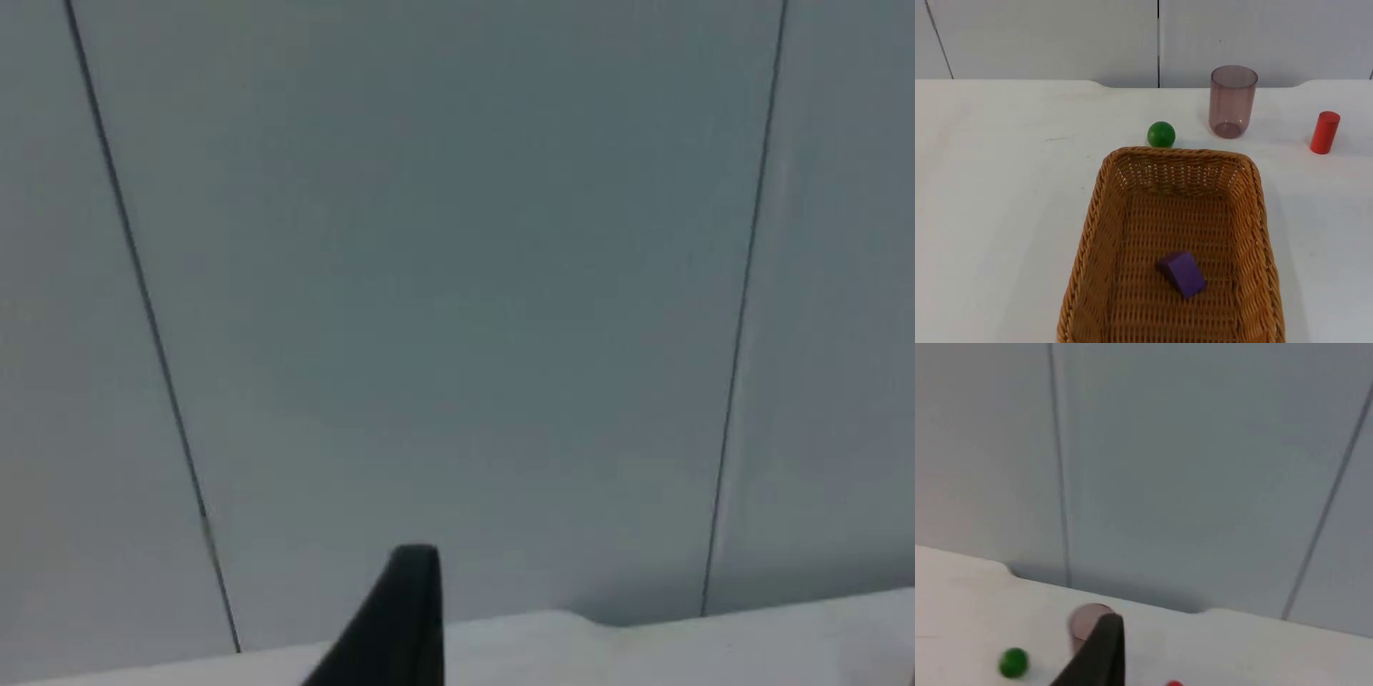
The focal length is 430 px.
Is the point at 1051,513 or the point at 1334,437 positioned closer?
the point at 1334,437

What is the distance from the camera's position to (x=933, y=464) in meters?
0.755

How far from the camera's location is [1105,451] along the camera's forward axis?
2.132 feet

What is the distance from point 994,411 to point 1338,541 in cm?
54.5

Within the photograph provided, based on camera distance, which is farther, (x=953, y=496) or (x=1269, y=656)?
(x=953, y=496)

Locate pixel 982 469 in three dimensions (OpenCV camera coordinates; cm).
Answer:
(-26.8, -9.7, 73.4)

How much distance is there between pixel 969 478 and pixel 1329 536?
58.8 cm

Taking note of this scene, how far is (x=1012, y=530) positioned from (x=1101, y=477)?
0.231m

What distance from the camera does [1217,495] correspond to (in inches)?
25.45

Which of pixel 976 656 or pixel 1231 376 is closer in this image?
pixel 1231 376

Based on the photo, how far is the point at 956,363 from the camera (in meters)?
0.625

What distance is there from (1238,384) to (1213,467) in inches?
4.82

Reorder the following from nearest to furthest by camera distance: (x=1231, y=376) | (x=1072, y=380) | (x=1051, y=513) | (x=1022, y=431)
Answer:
(x=1231, y=376), (x=1072, y=380), (x=1022, y=431), (x=1051, y=513)

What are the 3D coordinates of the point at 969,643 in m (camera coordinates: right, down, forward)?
(-0.279, 0.190, 0.710)

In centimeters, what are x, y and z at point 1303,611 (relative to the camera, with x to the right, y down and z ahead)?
(27.3, 14.6, 75.0)

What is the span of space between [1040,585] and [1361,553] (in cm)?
54.7

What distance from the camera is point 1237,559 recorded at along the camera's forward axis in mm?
712

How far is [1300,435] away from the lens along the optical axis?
1.831 feet

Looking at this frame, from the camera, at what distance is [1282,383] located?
525 mm

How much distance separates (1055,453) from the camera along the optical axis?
67.6 cm

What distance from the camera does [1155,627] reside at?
0.751m

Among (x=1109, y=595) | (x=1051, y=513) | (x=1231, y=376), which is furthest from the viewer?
(x=1109, y=595)

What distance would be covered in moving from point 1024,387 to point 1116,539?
0.940ft
